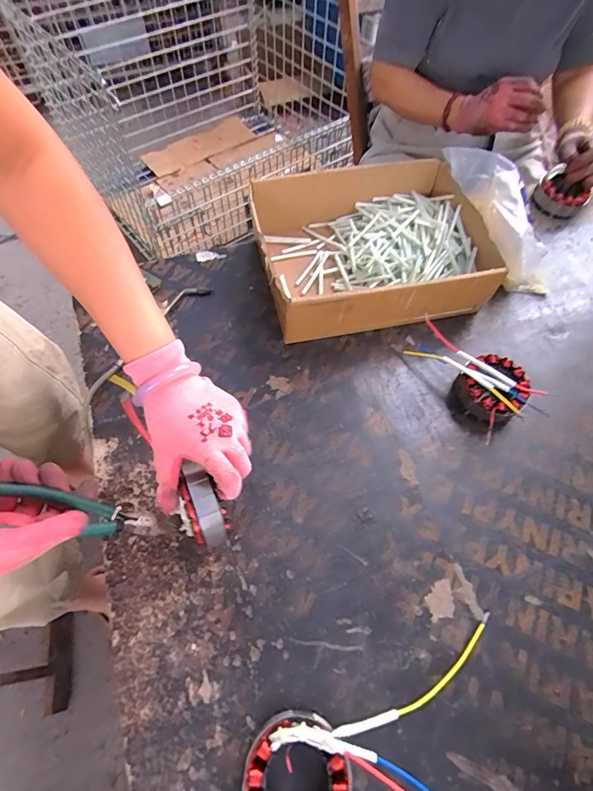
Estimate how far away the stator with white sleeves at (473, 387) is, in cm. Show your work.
Opposite edges: (428, 319), (521, 418)
True span ~ 18.4 cm
Span in the image = sqrt((521 - 428)**2 + (418 - 319)**2) = 136 px
Focal length ~ 400 px
Distance = focal length * true span / span in the image = 400 * 18.4 / 136 = 54.1 cm
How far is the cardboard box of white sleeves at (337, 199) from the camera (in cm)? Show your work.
Opposite edges: (261, 263), (487, 229)
True span ~ 35.1 cm
Span in the image = sqrt((487 - 261)**2 + (263 - 229)**2) = 229 px
Distance = focal length * true span / span in the image = 400 * 35.1 / 229 = 61.3 cm
